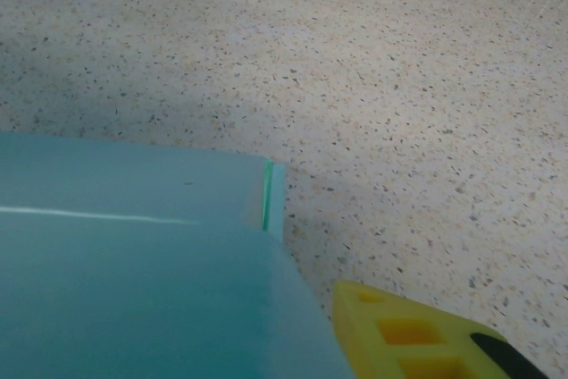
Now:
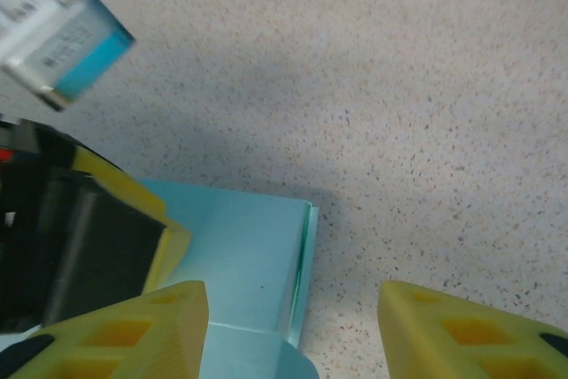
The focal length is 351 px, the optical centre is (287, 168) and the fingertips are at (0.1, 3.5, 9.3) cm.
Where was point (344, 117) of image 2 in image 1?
[290, 77]
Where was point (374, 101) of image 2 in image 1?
[326, 59]
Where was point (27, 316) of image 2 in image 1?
out of view
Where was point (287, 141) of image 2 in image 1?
[213, 108]
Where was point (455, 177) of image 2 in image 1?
[444, 142]
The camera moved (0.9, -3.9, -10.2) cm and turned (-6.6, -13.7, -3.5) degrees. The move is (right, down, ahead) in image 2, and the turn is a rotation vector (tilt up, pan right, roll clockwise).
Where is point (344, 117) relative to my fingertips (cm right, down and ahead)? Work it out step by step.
In image 1: (290, 77)
Lens distortion: small
With the camera's turn undone = (290, 77) rotated by (6.6, 13.7, 3.5) degrees = (385, 31)
Disparity in y = 31 - 117 = -86 px
Pixels from centre = 31 - 168 = -137 px
Depth = (focal length × move down - pixels from centre × move ahead) / disparity = (351 × (-3.9) - (-137) × (-10.2)) / (-86) = (-1368.9 - 1397.4) / (-86) = -2766.3 / (-86) = 32.2 cm
Right of the camera = (x - centre x) × depth / focal length = (344 - 287) × 32.2 / 351 = 5.2 cm
Down from the camera = (y - centre y) × depth / focal length = (117 - 168) × 32.2 / 351 = -4.7 cm
Offset = (right, down, depth) - fingertips = (5.2, -4.7, 32.2) - (0.1, 3.5, 9.3) = (5.1, -8.2, 22.9) cm
Is that point where the fingertips would close? no
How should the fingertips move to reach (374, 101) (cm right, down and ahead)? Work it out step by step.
In image 1: (326, 59)
Lens distortion: small
With the camera's turn undone = (326, 59) rotated by (6.6, 13.7, 3.5) degrees = (428, 10)
Disparity in y = 10 - 101 = -91 px
Pixels from centre = 10 - 168 = -158 px
Depth = (focal length × move down - pixels from centre × move ahead) / disparity = (351 × (-3.9) - (-158) × (-10.2)) / (-91) = (-1368.9 - 1611.6) / (-91) = -2980.5 / (-91) = 32.8 cm
Right of the camera = (x - centre x) × depth / focal length = (374 - 287) × 32.8 / 351 = 8.1 cm
Down from the camera = (y - centre y) × depth / focal length = (101 - 168) × 32.8 / 351 = -6.3 cm
Offset = (right, down, depth) - fingertips = (8.1, -6.3, 32.8) - (0.1, 3.5, 9.3) = (8.0, -9.8, 23.5) cm
Is that point where the fingertips would close? no
